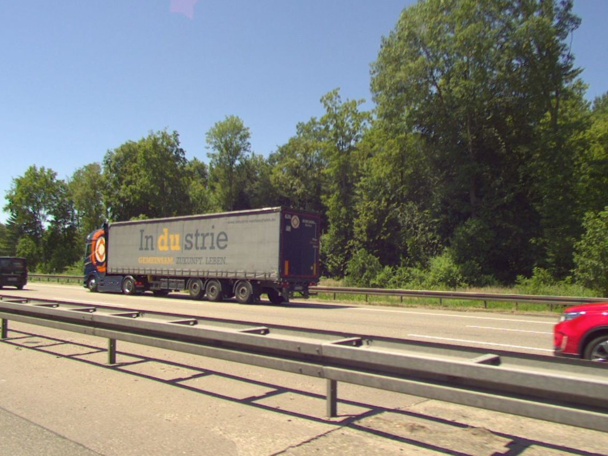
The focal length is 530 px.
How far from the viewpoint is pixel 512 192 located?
148 feet

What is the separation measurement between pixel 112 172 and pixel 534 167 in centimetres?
5851

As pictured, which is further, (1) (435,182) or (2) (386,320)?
(1) (435,182)

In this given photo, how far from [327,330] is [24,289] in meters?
22.7

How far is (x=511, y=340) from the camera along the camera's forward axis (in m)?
11.6

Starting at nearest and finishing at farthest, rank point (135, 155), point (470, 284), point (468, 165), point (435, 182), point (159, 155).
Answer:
point (470, 284) → point (468, 165) → point (435, 182) → point (159, 155) → point (135, 155)

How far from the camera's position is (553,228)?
45.1 m

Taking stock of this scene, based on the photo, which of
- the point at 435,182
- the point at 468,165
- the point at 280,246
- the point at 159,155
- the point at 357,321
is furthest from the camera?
the point at 159,155

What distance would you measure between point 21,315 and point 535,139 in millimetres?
44114

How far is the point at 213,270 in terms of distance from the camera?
24.0m

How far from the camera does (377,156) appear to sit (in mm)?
66790

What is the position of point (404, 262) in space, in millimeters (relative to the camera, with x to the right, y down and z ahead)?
(9337, 3124, 49045)

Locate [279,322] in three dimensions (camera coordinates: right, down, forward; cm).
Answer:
(-70, 255, 1460)

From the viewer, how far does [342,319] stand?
54.1 ft

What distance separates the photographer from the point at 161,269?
26563mm

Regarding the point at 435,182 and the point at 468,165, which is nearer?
the point at 468,165

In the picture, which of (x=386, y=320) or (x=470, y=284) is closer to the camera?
(x=386, y=320)

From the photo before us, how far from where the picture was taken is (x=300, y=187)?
58.3 metres

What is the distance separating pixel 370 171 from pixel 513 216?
17720mm

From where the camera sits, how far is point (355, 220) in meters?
22.0

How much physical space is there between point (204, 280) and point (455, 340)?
15701mm

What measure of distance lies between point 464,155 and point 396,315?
33322mm

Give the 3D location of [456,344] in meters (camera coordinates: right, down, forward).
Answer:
(3.06, 2.28, 10.54)
